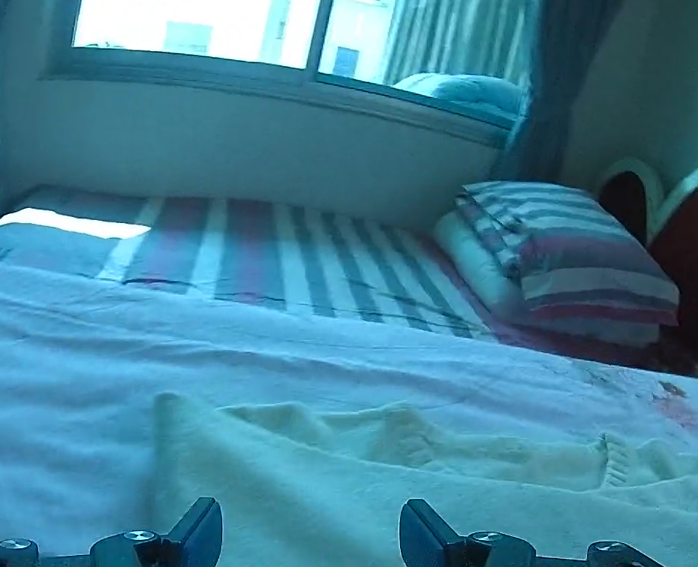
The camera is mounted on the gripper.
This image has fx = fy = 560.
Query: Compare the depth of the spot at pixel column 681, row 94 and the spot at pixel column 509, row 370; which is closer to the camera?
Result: spot at pixel column 509, row 370
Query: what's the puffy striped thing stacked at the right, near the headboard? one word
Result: Pillow
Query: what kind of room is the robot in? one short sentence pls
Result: It's in a bedroom.
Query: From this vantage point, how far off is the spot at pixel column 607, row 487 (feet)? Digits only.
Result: 1.0
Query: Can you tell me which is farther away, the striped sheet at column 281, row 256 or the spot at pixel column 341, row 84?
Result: spot at pixel column 341, row 84
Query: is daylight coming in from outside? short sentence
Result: Yes, it's bright outside and sunlight is coming in.
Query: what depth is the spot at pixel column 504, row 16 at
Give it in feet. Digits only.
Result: 6.5
